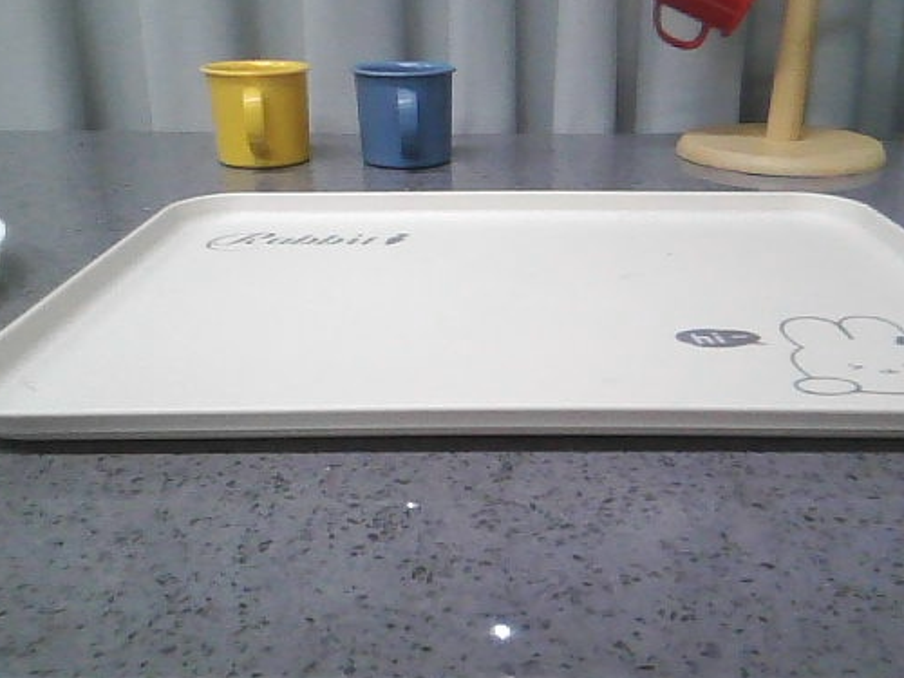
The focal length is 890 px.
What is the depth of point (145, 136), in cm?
83.7
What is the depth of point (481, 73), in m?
0.750
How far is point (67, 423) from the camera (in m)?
0.265
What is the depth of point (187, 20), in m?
0.739
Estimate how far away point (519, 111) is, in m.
0.822
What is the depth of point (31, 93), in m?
0.762
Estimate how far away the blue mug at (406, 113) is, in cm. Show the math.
Edge pixels: (360, 113), (451, 113)
True span: about 6.4 cm
Apparent span = 451 - 360 = 91 px
Distance = focal length * true span / apparent span = 890 * 6.4 / 91 = 62.6 cm
